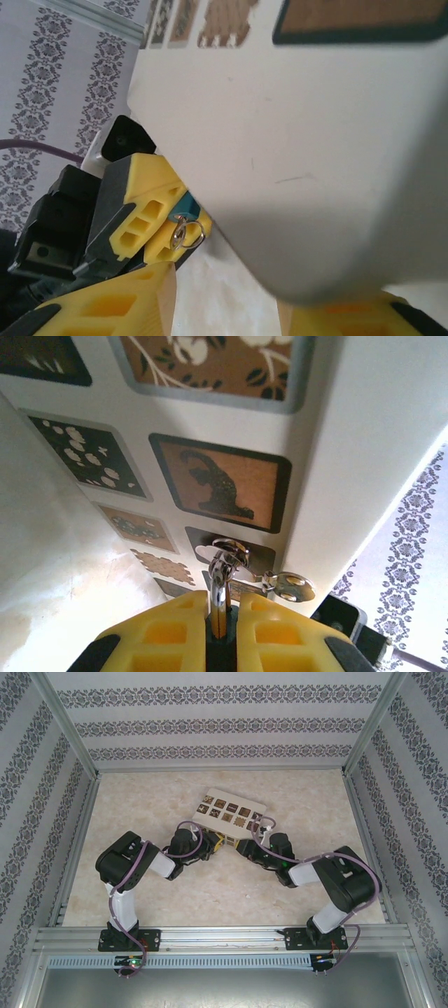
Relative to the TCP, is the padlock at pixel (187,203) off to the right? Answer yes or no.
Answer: no
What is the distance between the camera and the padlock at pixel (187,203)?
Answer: I'd estimate 5.7 inches.
